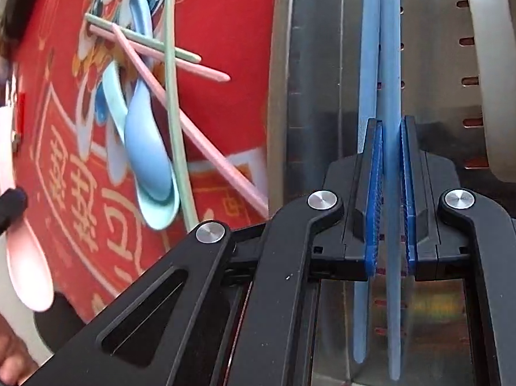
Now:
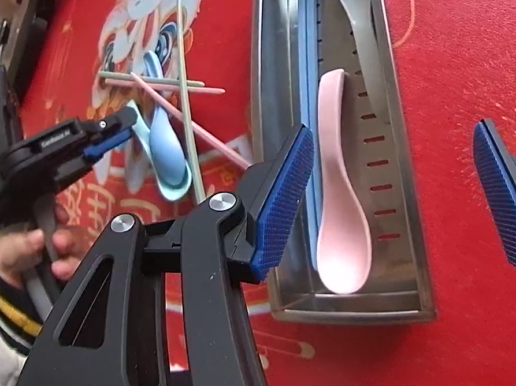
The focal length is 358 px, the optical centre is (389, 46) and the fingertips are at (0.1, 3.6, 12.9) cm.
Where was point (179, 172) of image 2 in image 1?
[163, 181]
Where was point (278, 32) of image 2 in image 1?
out of view
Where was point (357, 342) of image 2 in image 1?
out of view
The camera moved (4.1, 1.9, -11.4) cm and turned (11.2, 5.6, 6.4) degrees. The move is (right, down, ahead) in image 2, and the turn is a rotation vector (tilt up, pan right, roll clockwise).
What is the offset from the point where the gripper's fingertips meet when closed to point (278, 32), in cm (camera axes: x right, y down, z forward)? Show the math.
Same point in image 1: out of view, so can't triangulate
Depth ≈ 25.8 cm
Right of the camera ≈ -8.3 cm
Down from the camera ≈ -1.0 cm
From the fingertips = (right, down, depth) - fingertips = (-8.3, -1.0, 25.8) - (0.1, 3.6, 12.9) = (-8.4, -4.6, 12.9) cm
Would closing now pinch that exact spot? no
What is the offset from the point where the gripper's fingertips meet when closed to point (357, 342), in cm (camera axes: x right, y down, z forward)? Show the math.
Same point in image 1: out of view, so can't triangulate
Depth ≈ 17.4 cm
Right of the camera ≈ -2.1 cm
Down from the camera ≈ 19.4 cm
From the fingertips = (right, down, depth) - fingertips = (-2.1, 19.4, 17.4) - (0.1, 3.6, 12.9) = (-2.2, 15.8, 4.5) cm
Would closing now pinch that exact spot? no
